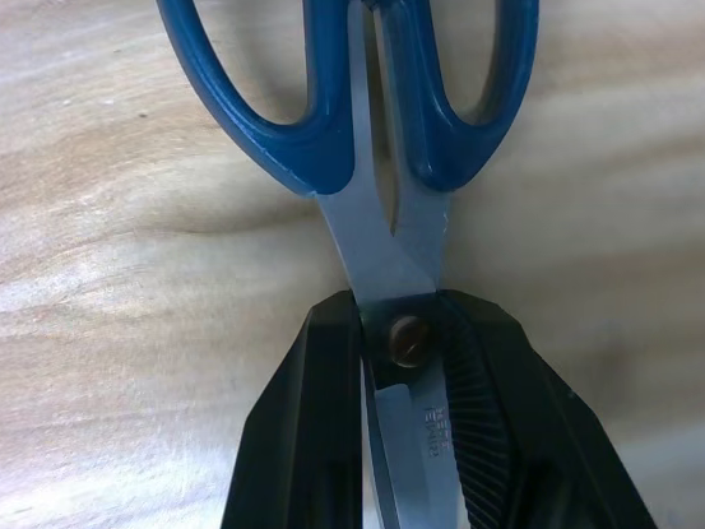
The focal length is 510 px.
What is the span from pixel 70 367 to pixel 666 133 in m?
0.139

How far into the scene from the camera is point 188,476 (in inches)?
4.17

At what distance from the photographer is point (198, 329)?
10.6 cm

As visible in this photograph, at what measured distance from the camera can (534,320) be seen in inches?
4.30

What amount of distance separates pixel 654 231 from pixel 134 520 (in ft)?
0.422

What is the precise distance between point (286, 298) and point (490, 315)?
0.043m

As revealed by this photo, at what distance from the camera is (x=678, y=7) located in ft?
0.368

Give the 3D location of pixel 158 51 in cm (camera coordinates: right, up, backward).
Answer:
(-4.0, 4.5, -10.4)

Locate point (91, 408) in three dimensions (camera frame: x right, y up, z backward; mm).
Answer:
(-55, -30, -105)

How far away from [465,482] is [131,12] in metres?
0.112

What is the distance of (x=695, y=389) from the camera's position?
110mm

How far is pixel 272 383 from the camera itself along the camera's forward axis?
72 mm

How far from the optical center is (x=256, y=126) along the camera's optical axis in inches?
3.24

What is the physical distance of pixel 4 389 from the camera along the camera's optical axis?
0.343 ft

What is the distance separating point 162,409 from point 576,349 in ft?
0.294

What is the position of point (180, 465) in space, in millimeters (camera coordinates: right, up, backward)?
(-36, -42, -106)

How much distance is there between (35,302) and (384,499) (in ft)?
0.268

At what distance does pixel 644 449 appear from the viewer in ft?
0.360
